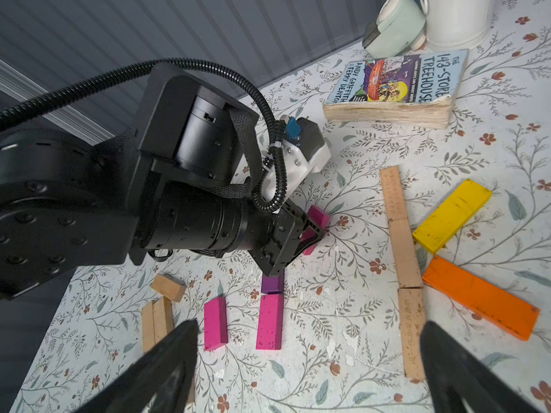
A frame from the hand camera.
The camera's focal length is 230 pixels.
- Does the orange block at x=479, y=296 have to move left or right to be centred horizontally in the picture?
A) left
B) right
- A
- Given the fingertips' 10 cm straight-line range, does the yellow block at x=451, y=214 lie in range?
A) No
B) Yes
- A
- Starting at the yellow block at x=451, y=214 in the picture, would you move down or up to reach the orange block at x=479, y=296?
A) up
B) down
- B
